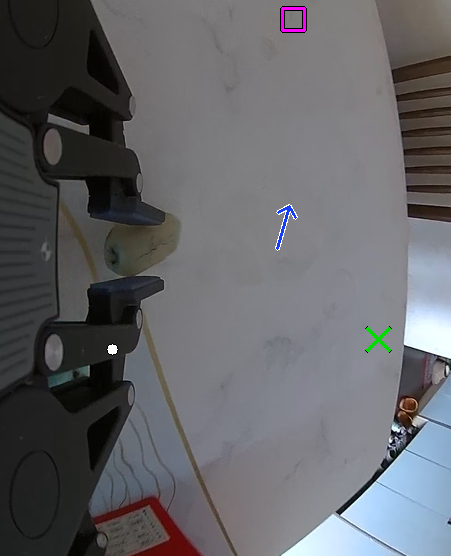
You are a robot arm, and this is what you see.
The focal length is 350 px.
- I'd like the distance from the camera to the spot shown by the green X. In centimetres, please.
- 35.3 centimetres
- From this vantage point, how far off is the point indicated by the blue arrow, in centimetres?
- 25.0 centimetres
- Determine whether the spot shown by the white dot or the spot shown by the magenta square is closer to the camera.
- the spot shown by the white dot
